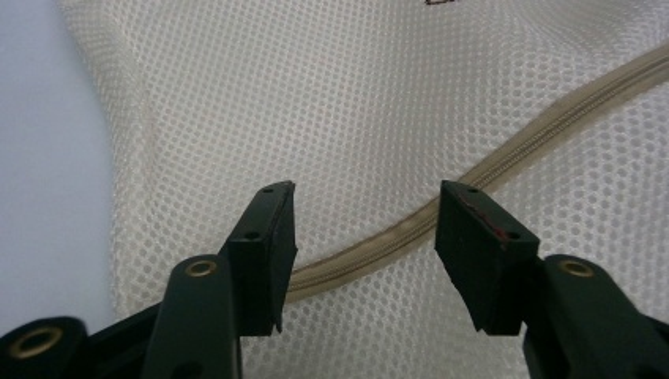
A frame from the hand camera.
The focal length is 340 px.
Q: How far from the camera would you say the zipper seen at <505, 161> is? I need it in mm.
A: 139 millimetres
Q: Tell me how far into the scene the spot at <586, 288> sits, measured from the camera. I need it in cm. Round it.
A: 6 centimetres
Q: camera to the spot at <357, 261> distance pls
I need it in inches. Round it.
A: 5 inches
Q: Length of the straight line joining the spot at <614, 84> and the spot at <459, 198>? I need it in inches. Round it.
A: 4 inches
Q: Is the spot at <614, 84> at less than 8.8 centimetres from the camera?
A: No
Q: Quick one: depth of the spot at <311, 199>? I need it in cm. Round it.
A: 15 centimetres
